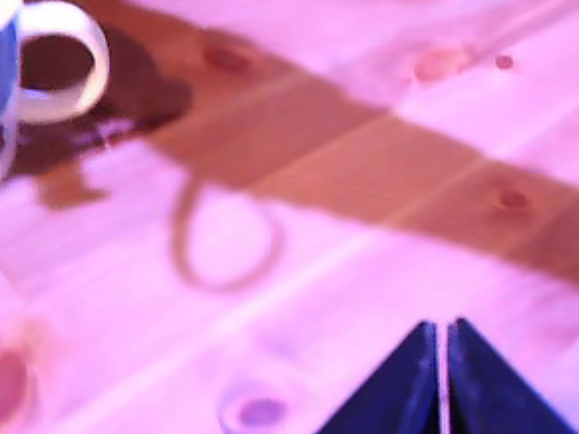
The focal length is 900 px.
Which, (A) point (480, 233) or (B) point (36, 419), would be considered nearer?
(B) point (36, 419)

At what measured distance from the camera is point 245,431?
0.32 meters

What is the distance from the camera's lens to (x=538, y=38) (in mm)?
509

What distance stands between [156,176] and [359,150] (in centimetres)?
9.4

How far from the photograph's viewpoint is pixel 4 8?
33.3 cm

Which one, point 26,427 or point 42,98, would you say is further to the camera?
point 42,98

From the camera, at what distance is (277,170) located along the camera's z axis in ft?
1.34

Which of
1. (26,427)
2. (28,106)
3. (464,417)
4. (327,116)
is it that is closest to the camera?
(464,417)

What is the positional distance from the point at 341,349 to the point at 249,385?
1.49 inches

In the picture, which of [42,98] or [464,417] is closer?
[464,417]

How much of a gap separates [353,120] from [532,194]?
0.309ft

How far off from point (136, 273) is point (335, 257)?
0.08 m

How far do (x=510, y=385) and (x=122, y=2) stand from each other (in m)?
0.40

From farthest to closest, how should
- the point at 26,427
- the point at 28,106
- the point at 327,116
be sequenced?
the point at 327,116, the point at 28,106, the point at 26,427

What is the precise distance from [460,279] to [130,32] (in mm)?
207

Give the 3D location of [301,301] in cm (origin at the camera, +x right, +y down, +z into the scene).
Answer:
(0.5, 3.4, 36.2)

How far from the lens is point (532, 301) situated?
377 mm

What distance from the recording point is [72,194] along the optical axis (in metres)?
0.38

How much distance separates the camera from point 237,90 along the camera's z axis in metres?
0.44

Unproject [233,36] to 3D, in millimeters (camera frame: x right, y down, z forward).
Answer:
(-29, -93, 468)

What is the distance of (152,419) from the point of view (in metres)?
0.32

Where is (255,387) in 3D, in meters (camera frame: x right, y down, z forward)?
(-0.012, 0.061, 0.335)

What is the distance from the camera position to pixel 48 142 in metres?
0.40
